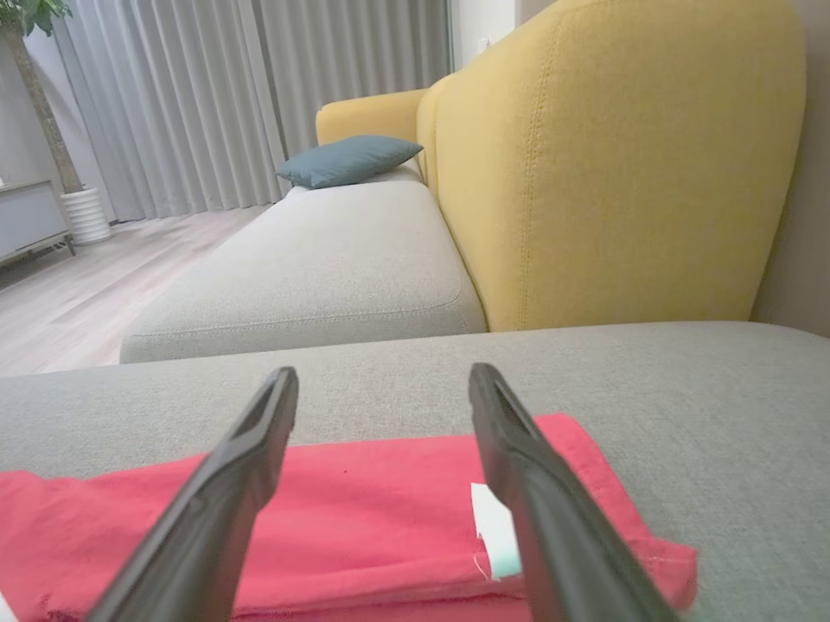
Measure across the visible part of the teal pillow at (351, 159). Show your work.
True size ~ 52.0 cm
Edges: (287, 179), (412, 142)
Size in the image = sqrt((412 - 287)**2 + (179 - 142)**2) = 130 px
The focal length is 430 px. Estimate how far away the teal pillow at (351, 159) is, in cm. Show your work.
Depth = focal length * true size / size in the image = 430 * 52.0 / 130 = 172.0 cm
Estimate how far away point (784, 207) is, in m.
0.463
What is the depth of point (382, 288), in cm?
62.2
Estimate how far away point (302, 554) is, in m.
0.192
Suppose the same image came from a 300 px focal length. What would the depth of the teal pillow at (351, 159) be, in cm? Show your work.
Depth = focal length * true size / size in the image = 300 * 52.0 / 130 = 120.0 cm
